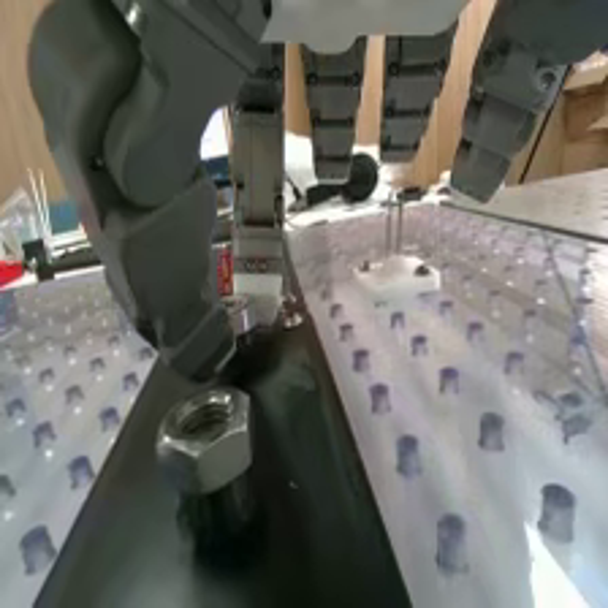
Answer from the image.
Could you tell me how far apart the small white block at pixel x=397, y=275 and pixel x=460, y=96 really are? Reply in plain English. Measured point to point, the small white block at pixel x=397, y=275 and pixel x=460, y=96 are 110.8 inches apart.
